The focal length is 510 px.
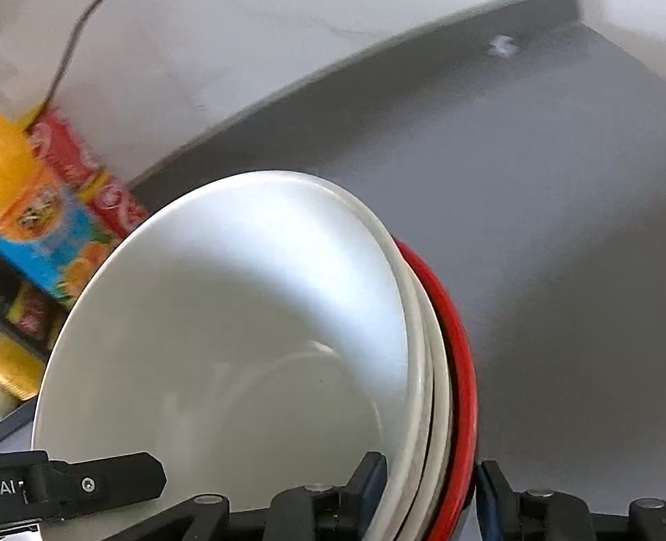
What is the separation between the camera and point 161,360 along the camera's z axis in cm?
19.1

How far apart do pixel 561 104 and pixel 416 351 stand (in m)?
0.363

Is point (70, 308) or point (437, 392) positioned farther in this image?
point (70, 308)

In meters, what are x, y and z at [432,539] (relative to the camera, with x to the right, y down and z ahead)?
(0.020, 0.058, 0.096)

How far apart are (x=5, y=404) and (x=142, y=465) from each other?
432 mm

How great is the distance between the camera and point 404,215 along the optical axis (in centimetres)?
37.6

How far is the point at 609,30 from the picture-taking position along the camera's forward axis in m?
0.486

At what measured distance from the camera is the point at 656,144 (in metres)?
0.313

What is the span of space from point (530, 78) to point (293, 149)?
0.244 meters

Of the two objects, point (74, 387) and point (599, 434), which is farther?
point (599, 434)

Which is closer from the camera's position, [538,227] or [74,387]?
[74,387]

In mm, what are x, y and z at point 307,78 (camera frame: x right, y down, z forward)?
(-33, -200, 502)

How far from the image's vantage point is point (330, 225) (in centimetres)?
15.2

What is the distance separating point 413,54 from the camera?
48.4 cm

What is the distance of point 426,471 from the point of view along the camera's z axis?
101 mm

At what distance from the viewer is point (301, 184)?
148mm

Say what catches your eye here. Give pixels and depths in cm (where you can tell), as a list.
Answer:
- red bowl (463,372)
- white bowl (226,338): 19.6 cm

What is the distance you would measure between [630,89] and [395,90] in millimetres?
236
